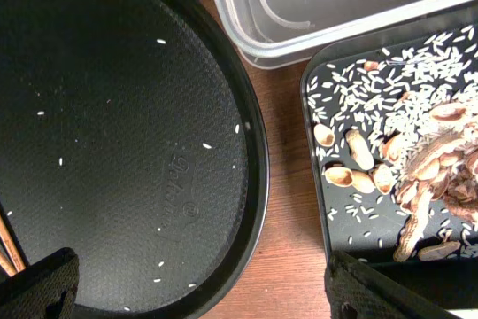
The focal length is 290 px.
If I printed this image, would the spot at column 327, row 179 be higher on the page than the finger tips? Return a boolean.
True.
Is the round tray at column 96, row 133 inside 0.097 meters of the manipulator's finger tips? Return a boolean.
False
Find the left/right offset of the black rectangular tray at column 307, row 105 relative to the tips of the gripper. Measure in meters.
Maybe 0.078 meters right.
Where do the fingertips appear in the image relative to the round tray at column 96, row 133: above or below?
The fingertips appear below the round tray at column 96, row 133 in the image.
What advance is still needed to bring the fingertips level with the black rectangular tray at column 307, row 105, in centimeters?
About 13.8 centimeters.
